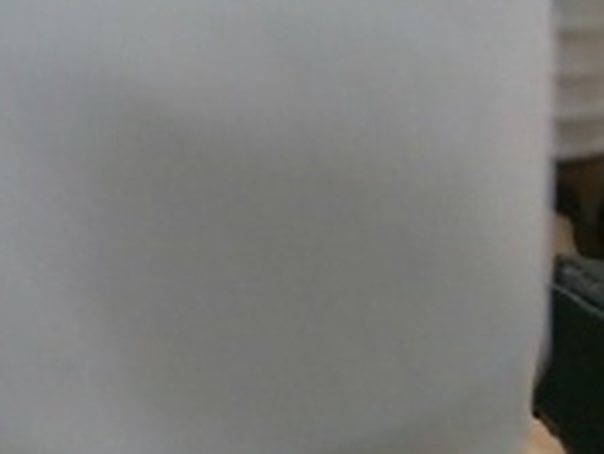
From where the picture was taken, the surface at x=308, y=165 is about 0.051 metres away.
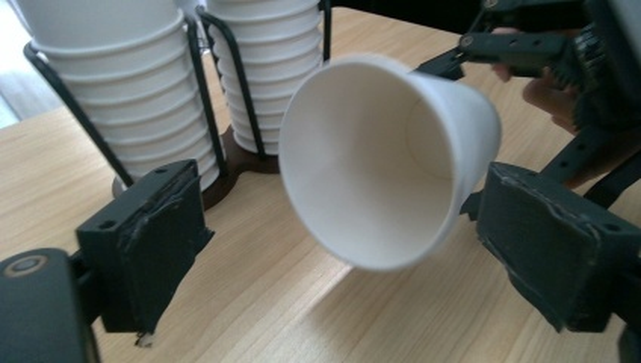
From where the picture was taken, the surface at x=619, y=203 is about 0.256 metres away.
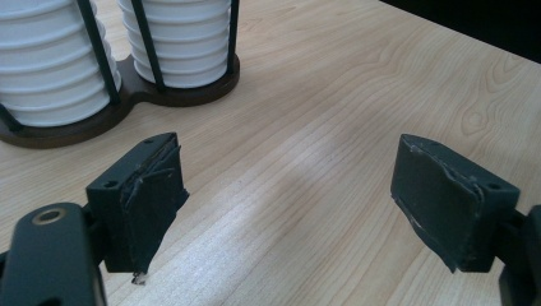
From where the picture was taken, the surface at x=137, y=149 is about 0.087 metres away.
